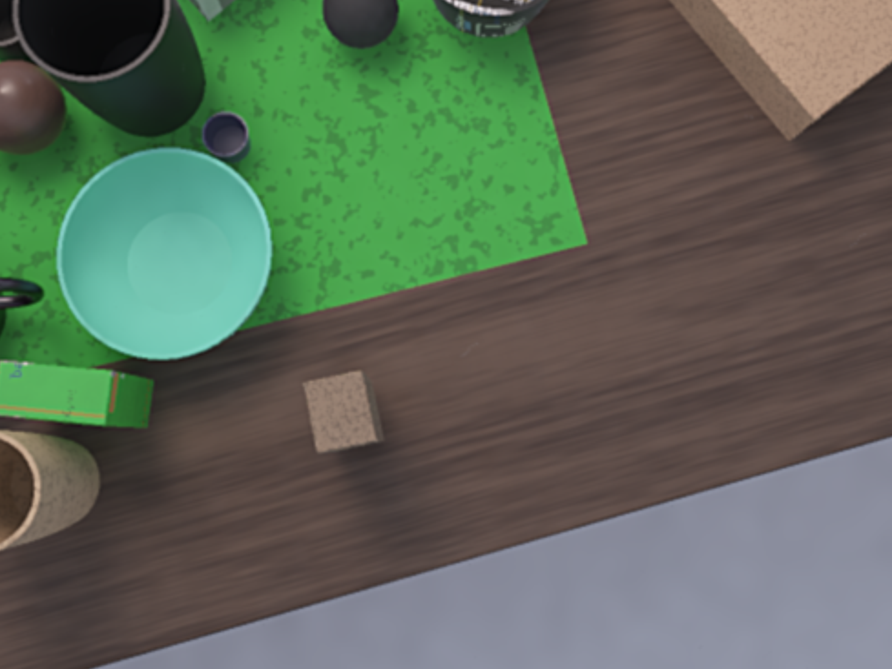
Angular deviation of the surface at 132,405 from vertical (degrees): 0°
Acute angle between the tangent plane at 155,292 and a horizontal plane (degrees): 0°
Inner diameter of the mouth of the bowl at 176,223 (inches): 6 inches
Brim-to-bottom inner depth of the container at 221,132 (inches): 1 inch
